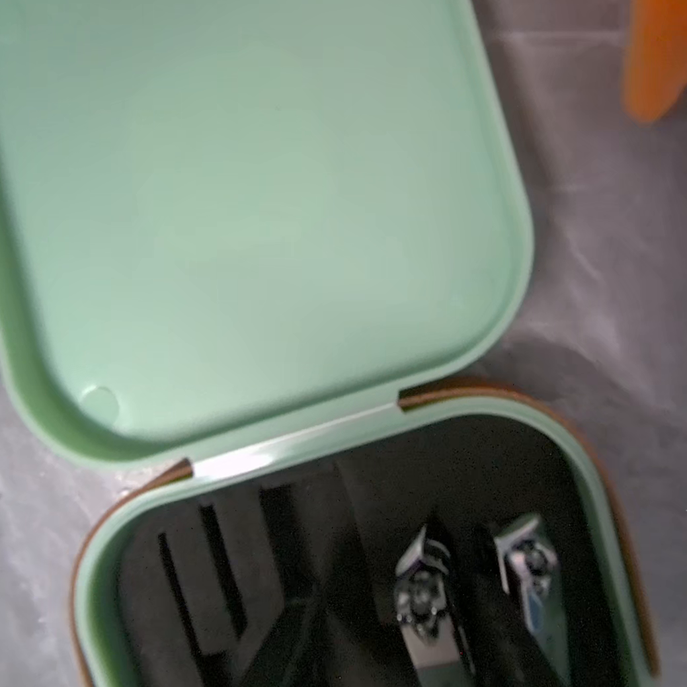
Input: How far is the metal clipper at (432, 621) from me, looking through this camera? [cm]
Output: about 9.2 centimeters
Input: how far left-right is the metal clipper at (432, 621) relative to the hand
[cm]
Output: right: 1.1 centimeters
